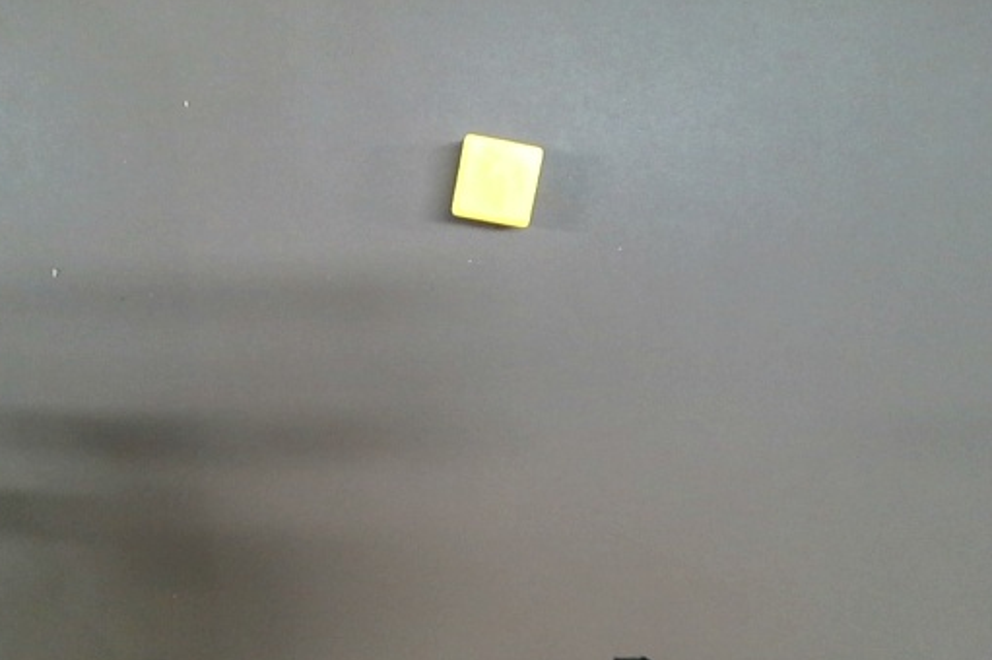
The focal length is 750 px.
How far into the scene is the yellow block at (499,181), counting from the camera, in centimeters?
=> 47 cm.
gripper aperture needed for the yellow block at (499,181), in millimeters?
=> 54 mm.
